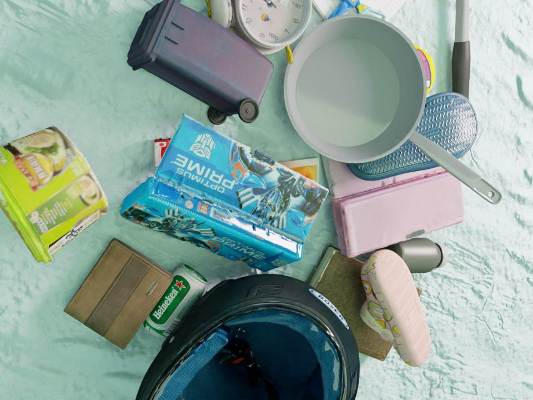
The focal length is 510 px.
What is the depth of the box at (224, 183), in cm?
67.2
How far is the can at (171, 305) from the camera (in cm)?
71.5
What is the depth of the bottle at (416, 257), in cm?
84.9
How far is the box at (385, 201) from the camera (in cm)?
79.7
